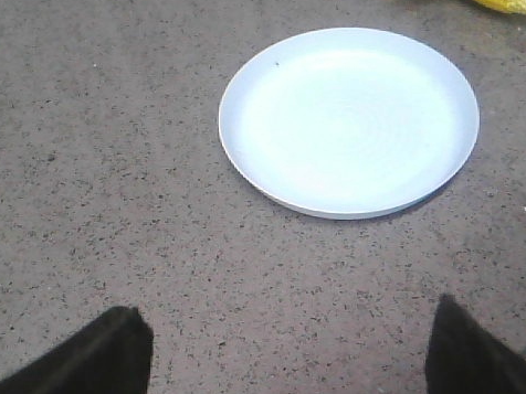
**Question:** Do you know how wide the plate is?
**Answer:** 180mm, roughly.

